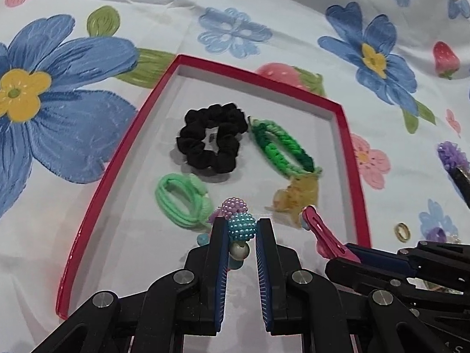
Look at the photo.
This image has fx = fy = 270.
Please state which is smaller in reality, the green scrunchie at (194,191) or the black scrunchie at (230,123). The green scrunchie
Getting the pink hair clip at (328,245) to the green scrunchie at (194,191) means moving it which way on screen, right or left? Left
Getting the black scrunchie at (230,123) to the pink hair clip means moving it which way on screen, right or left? Right
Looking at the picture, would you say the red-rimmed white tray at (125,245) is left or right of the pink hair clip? Left
